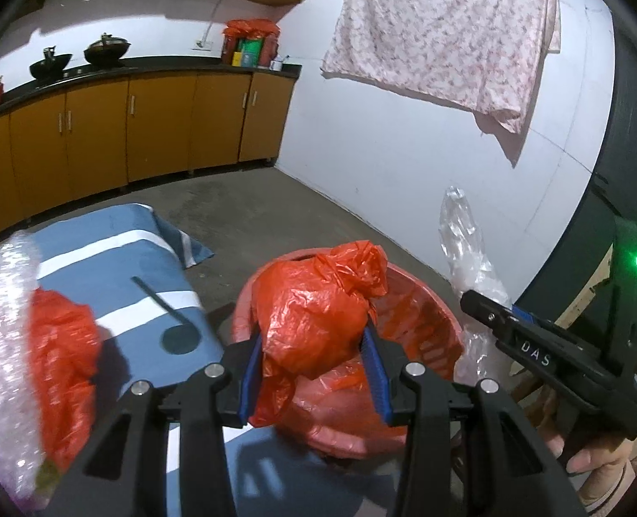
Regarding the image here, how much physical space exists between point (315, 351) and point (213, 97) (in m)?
1.660

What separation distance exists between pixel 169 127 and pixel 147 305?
1447 mm

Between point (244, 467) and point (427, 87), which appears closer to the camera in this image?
point (244, 467)

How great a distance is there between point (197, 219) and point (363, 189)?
3.166 feet

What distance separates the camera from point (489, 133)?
2.897 feet

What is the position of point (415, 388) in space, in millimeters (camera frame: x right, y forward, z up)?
(31, 69, -41)

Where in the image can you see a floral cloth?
[442, 41]

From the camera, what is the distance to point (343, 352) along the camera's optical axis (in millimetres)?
109

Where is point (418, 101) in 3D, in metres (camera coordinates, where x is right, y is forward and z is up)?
(0.515, 1.064, 0.805)

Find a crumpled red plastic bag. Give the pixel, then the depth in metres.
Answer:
(317, 308), 0.107 metres

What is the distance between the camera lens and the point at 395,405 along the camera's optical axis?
6.4 cm

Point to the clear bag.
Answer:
(463,246)

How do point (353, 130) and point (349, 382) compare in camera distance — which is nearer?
point (349, 382)

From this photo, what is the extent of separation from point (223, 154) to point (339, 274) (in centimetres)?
174.5

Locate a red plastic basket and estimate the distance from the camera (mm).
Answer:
[434,321], 324 mm

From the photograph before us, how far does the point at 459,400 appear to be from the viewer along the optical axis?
64 mm

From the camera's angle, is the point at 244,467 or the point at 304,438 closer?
the point at 244,467

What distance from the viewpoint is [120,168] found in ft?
3.558

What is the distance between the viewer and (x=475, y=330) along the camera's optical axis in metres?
0.166

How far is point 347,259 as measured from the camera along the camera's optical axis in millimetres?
132

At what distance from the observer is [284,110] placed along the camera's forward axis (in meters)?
1.664
